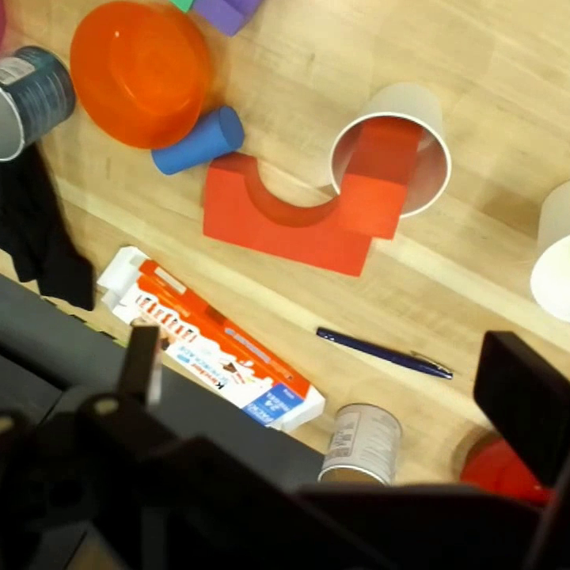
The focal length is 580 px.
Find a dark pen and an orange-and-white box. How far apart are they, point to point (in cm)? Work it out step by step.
Dark pen: at (385, 353), depth: about 59.7 cm
Orange-and-white box: at (222, 343), depth: about 64.9 cm
Difference across the image: about 16.7 cm
Depth difference = 64.9 - 59.7 = 5.2 cm
Total distance = sqrt(difference across the image^2 + depth difference^2) = sqrt(16.7^2 + 5.2^2) = 17.5 cm
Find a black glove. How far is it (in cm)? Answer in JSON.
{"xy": [23, 230], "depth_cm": 61.3}
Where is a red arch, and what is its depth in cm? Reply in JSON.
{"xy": [281, 233], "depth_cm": 51.6}
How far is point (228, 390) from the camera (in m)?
0.693
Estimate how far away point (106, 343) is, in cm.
244.3
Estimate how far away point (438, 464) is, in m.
0.682
